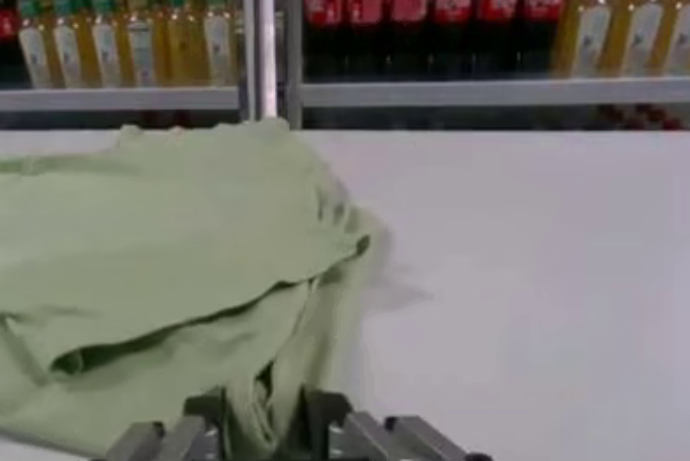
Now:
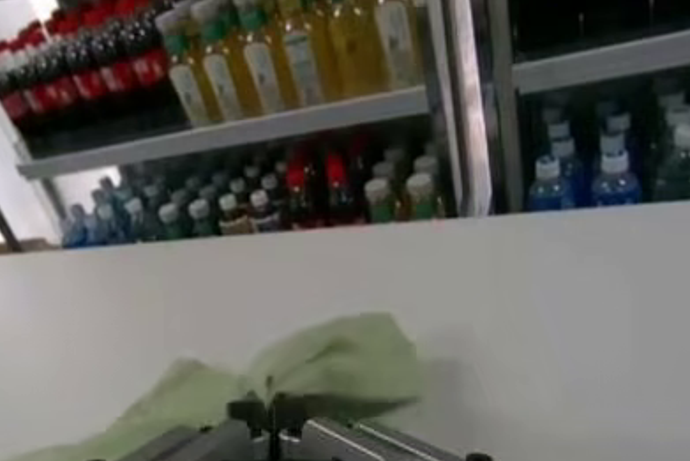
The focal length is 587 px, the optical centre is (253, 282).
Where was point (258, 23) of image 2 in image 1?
[107, 8]
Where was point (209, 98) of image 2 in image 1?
[53, 63]
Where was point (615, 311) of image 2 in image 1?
[331, 168]
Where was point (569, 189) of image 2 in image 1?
hidden
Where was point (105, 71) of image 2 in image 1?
out of view
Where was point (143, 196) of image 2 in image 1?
out of view
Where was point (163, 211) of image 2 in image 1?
out of view
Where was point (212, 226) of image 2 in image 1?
hidden
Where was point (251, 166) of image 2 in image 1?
hidden
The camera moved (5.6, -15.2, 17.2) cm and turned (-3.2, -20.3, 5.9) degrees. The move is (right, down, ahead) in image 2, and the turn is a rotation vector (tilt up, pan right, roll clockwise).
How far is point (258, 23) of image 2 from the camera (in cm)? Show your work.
Match in image 1: (107, 8)
Lens distortion: small
Corrected for the turn = (107, 8) rotated by (3.2, 20.3, -5.9) degrees = (288, -18)
Disparity in y = -18 − 23 = -41 px
Pixels from centre = -18 − 282 = -300 px
Depth = (focal length × move down − pixels from centre × move ahead) / disparity = (587 × (-15.2) − (-300) × 17.2) / (-41) = (-8922.4 − (-5160)) / (-41) = -3762.4 / (-41) = 91.8 cm
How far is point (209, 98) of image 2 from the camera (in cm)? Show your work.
Match in image 1: (53, 63)
Lens distortion: small
Corrected for the turn = (53, 63) rotated by (3.2, 20.3, -5.9) degrees = (244, 50)
Disparity in y = 50 − 98 = -48 px
Pixels from centre = 50 − 282 = -232 px
Depth = (focal length × move down − pixels from centre × move ahead) / disparity = (587 × (-15.2) − (-232) × 17.2) / (-48) = (-8922.4 − (-3990.4)) / (-48) = -4932 / (-48) = 102.8 cm
